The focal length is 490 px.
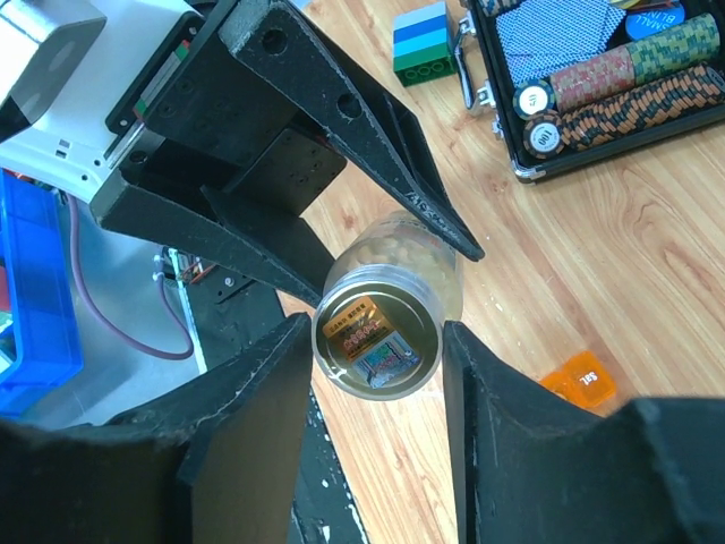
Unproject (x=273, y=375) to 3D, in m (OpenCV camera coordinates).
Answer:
(-0.019, 0.022, 0.104)

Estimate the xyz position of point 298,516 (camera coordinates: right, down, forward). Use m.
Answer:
(-0.063, 0.243, 0.487)

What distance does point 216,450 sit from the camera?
0.074 meters

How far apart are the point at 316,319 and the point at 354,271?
18 millimetres

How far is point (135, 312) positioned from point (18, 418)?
24.9 centimetres

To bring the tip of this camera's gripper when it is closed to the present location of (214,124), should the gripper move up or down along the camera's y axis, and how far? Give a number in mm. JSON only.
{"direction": "up", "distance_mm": 69}

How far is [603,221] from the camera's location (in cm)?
42.5

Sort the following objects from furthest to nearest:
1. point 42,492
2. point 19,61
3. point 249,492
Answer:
point 19,61
point 249,492
point 42,492

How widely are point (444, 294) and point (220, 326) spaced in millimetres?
478

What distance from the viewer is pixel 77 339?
0.707m

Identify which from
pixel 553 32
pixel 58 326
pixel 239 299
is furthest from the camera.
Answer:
pixel 58 326

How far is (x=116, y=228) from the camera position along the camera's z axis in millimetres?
171

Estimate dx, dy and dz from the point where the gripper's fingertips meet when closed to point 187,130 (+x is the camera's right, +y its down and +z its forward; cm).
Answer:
(-6.5, -6.6, 2.1)

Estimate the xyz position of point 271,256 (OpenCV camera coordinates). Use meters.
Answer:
(-0.035, -0.006, 0.194)

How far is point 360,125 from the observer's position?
170mm

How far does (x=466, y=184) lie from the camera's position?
1.635 feet

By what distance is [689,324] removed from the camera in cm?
37.2

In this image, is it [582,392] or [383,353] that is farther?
[582,392]

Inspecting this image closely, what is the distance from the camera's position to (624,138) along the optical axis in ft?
1.323

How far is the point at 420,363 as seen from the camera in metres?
0.144

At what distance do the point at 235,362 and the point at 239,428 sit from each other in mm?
24

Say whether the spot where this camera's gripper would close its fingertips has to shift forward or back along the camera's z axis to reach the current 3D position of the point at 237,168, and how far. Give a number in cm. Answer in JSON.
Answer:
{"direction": "forward", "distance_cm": 5.3}

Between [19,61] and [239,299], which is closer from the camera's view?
[19,61]

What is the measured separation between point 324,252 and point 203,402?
152mm

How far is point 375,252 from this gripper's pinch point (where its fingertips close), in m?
0.026

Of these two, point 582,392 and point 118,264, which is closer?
point 582,392

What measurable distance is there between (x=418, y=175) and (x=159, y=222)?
0.097m
